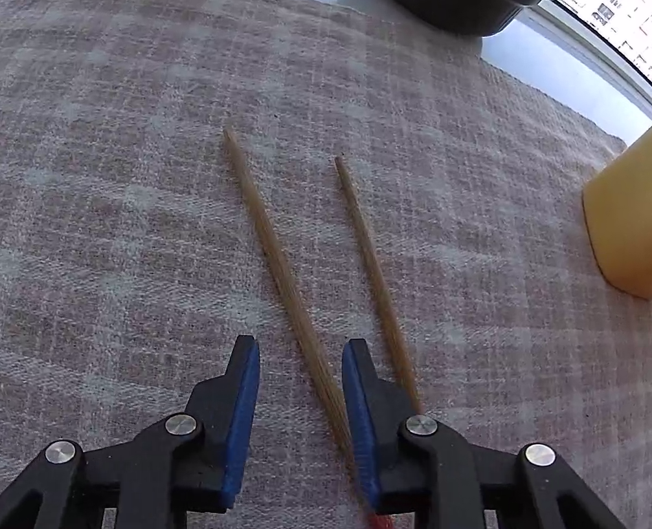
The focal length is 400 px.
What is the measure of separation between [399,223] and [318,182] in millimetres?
44

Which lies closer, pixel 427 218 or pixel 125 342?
pixel 125 342

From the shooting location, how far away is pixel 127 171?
0.150 m

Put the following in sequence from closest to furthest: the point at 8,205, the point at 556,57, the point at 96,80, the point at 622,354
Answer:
the point at 8,205
the point at 96,80
the point at 622,354
the point at 556,57

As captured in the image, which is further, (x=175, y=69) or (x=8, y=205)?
(x=175, y=69)

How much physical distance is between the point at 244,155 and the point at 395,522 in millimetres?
172

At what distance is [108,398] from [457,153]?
218mm

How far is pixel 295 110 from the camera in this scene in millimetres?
192

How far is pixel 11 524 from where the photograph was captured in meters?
0.042

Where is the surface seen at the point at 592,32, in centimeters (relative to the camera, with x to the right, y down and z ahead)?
(44.1, -36.5, 45.7)

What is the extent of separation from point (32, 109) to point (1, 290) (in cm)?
9.1

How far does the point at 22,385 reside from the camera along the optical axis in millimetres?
108

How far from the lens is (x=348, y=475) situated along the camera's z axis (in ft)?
0.455

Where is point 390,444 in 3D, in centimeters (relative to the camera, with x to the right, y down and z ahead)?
(1.4, 3.7, 7.5)

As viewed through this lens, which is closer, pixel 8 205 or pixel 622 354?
pixel 8 205

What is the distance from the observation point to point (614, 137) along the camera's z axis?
1.135ft

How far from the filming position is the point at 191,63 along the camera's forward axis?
182 mm

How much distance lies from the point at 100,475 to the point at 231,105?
168 millimetres

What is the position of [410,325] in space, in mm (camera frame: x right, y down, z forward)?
(37, 27, 171)

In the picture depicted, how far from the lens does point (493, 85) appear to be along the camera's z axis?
0.274 m

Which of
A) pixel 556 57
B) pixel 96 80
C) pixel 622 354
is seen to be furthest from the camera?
pixel 556 57

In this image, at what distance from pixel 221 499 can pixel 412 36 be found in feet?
0.994

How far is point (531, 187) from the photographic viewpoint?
0.241m
